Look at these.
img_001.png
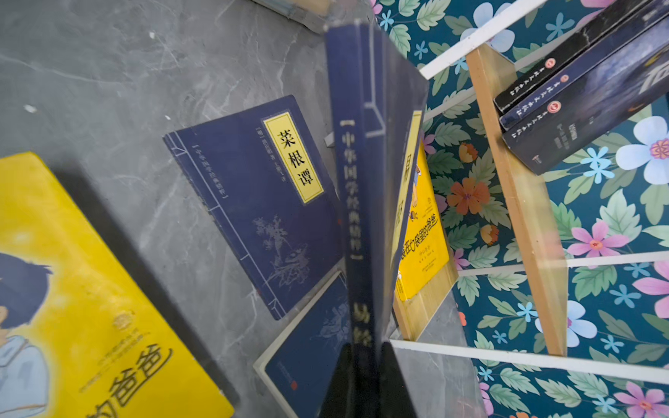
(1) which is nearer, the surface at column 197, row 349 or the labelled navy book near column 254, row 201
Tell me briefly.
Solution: Should be the surface at column 197, row 349.
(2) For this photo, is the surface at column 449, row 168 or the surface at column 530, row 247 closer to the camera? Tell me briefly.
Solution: The surface at column 530, row 247, it seems.
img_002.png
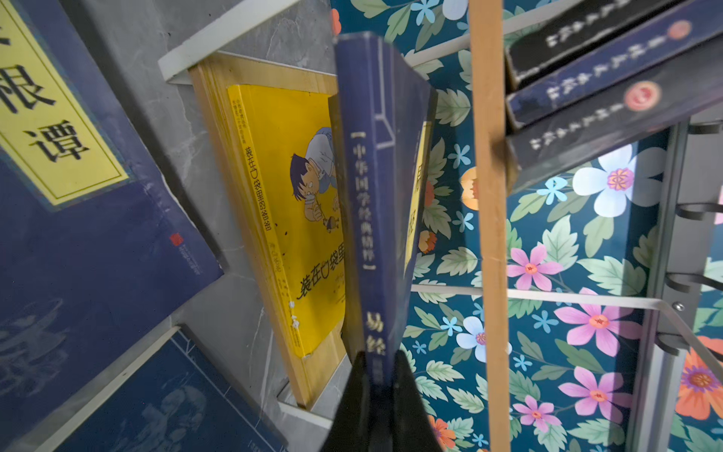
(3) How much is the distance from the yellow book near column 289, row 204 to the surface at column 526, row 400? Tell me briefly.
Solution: I get 51.4 centimeters.
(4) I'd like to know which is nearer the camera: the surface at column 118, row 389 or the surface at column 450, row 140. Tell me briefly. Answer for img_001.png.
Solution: Pretty sure it's the surface at column 118, row 389.
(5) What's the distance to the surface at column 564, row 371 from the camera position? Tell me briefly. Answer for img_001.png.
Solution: It's roughly 44.3 centimeters from the lens.
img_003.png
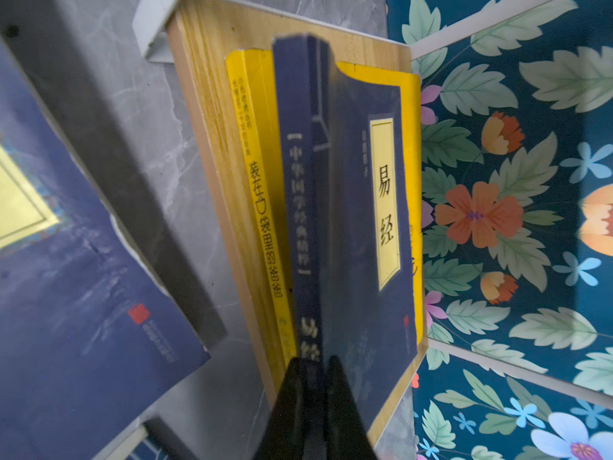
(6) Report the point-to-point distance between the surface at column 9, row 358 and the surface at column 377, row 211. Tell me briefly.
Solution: That's roughly 15.0 centimeters.
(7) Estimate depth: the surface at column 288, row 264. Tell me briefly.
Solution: 11.8 centimeters, roughly.
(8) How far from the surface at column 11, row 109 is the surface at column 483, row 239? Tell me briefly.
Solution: My estimate is 35.7 centimeters.
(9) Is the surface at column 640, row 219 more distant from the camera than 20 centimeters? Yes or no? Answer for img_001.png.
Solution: yes
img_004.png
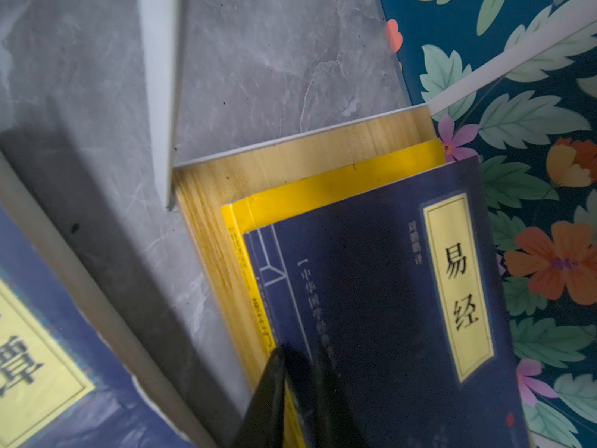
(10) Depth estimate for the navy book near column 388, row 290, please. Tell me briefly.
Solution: 11.5 centimeters, roughly.
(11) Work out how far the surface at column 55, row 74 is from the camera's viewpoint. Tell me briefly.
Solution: Somewhere near 11.5 centimeters.
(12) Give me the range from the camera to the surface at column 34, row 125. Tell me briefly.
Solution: Looks like 11.0 centimeters.
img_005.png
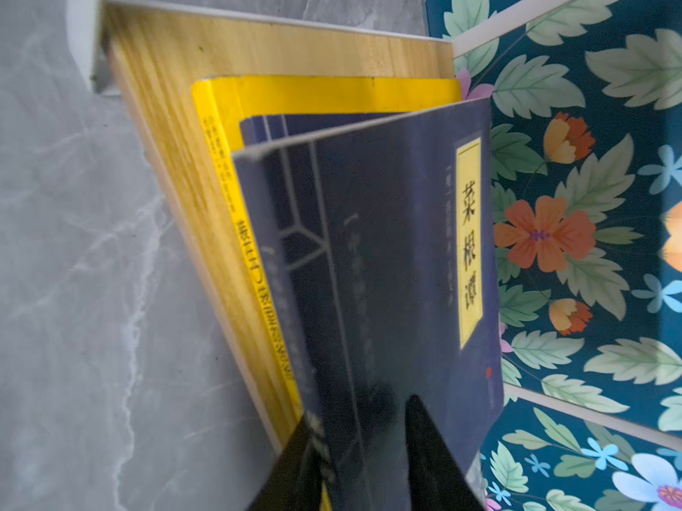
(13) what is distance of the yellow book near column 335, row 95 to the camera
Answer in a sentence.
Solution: The camera is 10.6 centimeters from the yellow book near column 335, row 95.
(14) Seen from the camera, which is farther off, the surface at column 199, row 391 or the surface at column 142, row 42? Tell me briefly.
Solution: The surface at column 199, row 391 is farther.
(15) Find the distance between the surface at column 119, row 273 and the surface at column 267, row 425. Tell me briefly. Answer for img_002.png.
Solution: Somewhere around 19.1 centimeters.
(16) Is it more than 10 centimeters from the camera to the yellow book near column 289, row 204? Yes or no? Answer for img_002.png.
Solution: yes
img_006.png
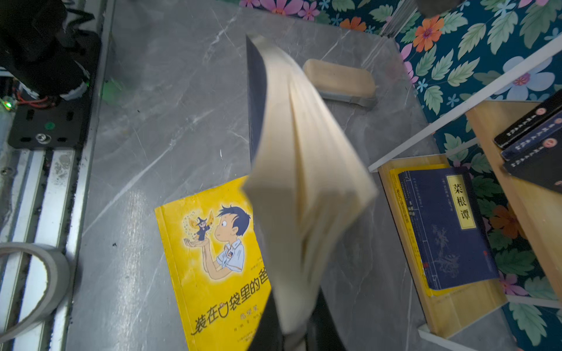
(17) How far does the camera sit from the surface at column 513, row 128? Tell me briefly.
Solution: I'd estimate 21.4 centimeters.
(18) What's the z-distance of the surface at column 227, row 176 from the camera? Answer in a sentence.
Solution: The camera is 33.2 centimeters from the surface at column 227, row 176.
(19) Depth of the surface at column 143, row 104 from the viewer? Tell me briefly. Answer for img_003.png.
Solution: Maybe 11.5 centimeters.
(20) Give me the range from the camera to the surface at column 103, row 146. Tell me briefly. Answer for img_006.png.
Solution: I'd say 29.0 centimeters.
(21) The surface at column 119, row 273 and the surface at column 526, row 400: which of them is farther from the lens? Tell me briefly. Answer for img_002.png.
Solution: It's the surface at column 526, row 400.
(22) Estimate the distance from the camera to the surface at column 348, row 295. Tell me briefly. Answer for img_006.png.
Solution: That's 32.8 centimeters.
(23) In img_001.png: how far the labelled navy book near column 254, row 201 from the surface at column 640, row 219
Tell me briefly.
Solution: It comes to 53.8 centimeters.
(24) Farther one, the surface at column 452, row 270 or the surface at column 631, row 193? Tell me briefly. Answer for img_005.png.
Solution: The surface at column 631, row 193, by depth.
